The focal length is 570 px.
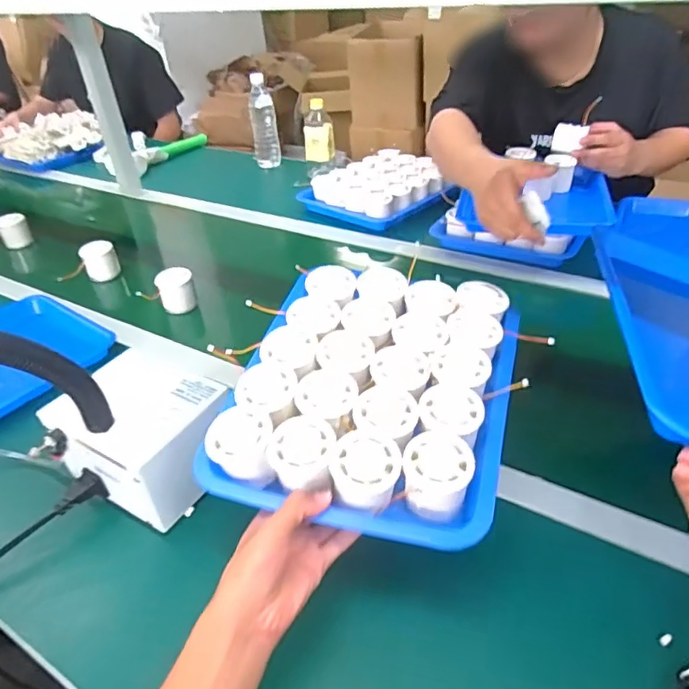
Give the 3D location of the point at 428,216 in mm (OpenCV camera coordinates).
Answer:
(166, -252, 1109)

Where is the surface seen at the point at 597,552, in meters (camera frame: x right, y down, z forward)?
(0.227, 0.187, 0.507)

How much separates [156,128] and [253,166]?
639 millimetres

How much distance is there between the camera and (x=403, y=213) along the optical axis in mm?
1108

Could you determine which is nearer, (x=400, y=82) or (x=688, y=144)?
(x=688, y=144)

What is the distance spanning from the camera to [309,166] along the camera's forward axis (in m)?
1.413

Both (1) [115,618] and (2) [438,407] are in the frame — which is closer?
(2) [438,407]

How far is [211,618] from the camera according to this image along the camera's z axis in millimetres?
417

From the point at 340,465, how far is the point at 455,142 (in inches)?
24.21

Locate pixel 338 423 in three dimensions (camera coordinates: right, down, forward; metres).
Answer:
(-0.006, 0.071, 0.510)

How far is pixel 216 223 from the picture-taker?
1729 millimetres

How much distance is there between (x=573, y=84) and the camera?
111.4cm

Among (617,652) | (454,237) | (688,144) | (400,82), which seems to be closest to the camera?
(617,652)

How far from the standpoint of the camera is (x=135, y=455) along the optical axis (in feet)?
1.777

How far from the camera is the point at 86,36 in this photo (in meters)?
1.193

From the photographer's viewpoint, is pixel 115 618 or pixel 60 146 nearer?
pixel 115 618

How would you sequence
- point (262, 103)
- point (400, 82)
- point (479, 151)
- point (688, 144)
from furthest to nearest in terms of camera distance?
point (400, 82), point (262, 103), point (688, 144), point (479, 151)

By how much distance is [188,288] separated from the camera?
0.918 meters

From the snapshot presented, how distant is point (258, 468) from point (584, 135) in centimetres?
91.0

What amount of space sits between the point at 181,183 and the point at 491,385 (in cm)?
119.3

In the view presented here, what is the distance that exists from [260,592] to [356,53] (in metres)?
2.572

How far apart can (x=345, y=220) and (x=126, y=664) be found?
85.3 centimetres

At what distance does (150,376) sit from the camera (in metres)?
0.630
